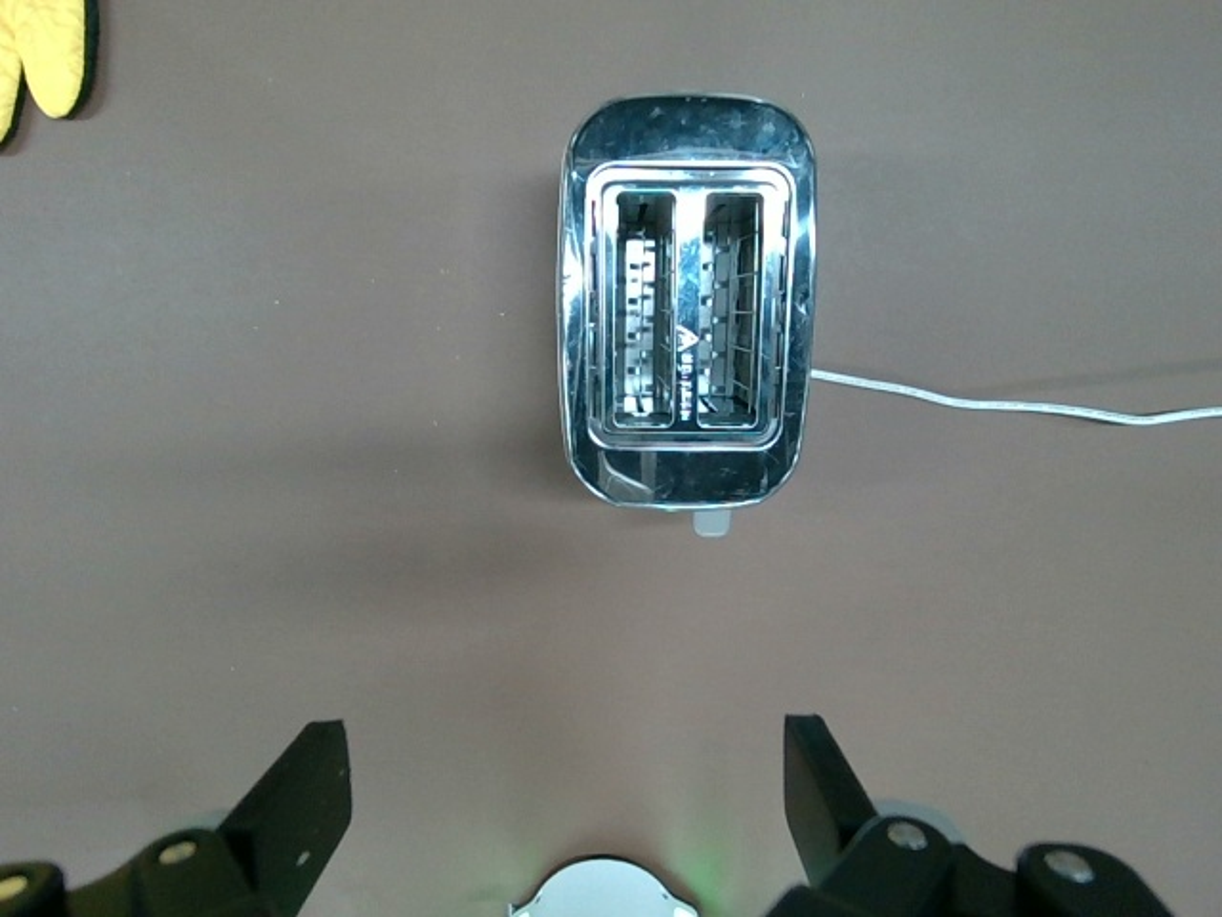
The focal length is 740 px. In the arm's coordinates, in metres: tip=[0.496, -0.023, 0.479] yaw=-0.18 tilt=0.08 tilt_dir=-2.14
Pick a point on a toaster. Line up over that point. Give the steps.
Toaster: pixel (688, 354)
Going straight down, the gripper lands at: (607, 466)
Offset right in the image ≈ 0.049 m
Offset up in the image ≈ 0.069 m
Image right, in the arm's axes = (cos(yaw), sin(yaw)) = (cos(-0.18), sin(-0.18)) = (0.984, -0.179)
Image up, in the arm's axes = (-sin(yaw), cos(yaw)) = (0.179, 0.984)
Move = offset right × image right + offset up × image up = 0.049 × (0.984, -0.179) + 0.069 × (0.179, 0.984) = (0.061, 0.059) m
Target = tip + move = (0.496, -0.023) + (0.061, 0.059) = (0.557, 0.036) m
Length of the move = √(0.061² + 0.059²) = 0.085 m
Lined up to begin with (within 0.02 m)? 0.085 ≥ 0.02, so no
